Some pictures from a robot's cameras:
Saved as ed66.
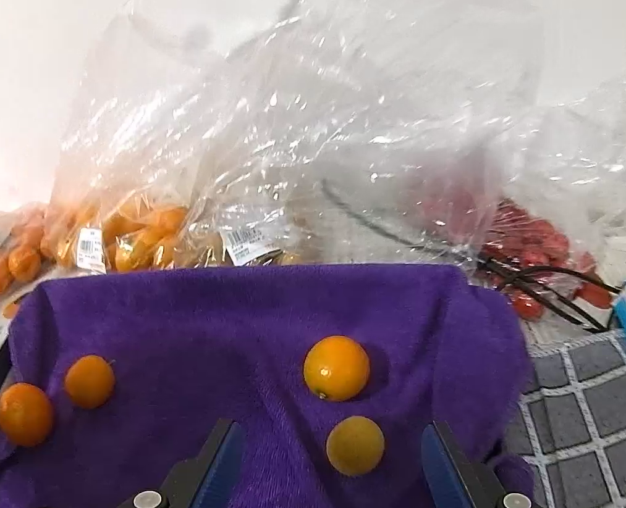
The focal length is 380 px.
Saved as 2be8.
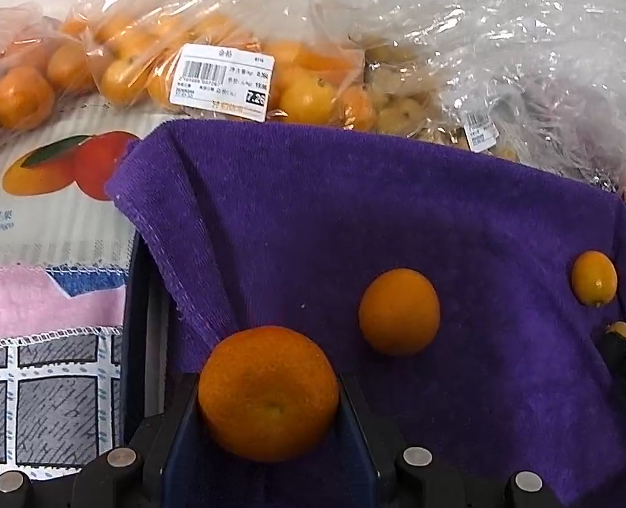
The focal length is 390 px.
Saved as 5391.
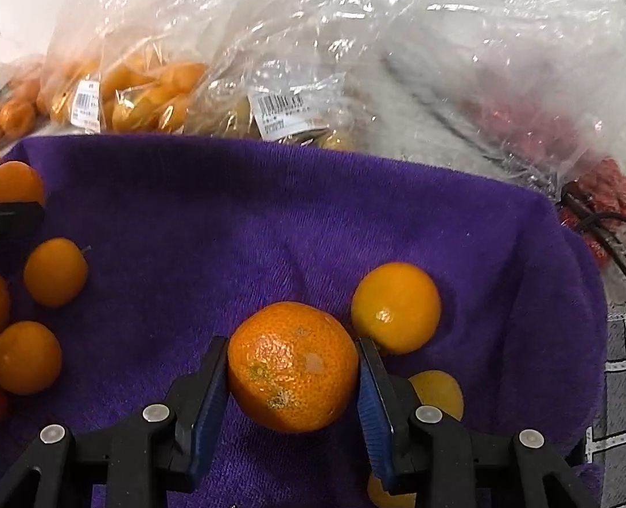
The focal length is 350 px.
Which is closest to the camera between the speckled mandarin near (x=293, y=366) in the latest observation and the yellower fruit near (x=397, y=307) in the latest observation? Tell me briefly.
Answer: Should be the speckled mandarin.
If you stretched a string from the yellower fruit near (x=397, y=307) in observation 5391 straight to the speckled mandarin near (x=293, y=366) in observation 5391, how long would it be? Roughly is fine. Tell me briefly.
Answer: Around 4 cm.
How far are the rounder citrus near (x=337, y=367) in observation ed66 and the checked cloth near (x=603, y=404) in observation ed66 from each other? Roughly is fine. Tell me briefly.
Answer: approx 16 cm
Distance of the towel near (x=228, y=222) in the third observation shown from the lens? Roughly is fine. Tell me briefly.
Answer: It's roughly 17 cm from the lens.
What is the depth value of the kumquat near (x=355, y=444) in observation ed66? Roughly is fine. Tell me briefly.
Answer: Close to 15 cm.
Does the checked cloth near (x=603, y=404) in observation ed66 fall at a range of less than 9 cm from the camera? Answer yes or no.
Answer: No
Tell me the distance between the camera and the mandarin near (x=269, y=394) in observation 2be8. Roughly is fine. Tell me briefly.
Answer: Around 9 cm.
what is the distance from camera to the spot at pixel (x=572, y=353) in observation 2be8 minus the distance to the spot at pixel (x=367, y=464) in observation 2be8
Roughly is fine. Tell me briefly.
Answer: I'd say 11 cm.
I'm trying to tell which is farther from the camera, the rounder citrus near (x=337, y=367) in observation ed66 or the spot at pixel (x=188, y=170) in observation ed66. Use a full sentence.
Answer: The spot at pixel (x=188, y=170) in observation ed66 is the more distant one.
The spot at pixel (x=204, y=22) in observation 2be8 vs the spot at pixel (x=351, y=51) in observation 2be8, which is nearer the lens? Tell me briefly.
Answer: The spot at pixel (x=204, y=22) in observation 2be8, I think.
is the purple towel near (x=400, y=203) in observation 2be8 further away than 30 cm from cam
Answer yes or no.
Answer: No
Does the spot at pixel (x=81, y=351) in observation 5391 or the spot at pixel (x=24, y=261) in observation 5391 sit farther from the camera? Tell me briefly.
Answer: The spot at pixel (x=24, y=261) in observation 5391, it's more distant.
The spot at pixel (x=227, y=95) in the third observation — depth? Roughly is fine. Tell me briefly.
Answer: I'd say 18 cm.
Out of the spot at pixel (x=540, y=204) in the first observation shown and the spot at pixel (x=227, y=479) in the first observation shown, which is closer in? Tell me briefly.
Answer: The spot at pixel (x=227, y=479) in the first observation shown.
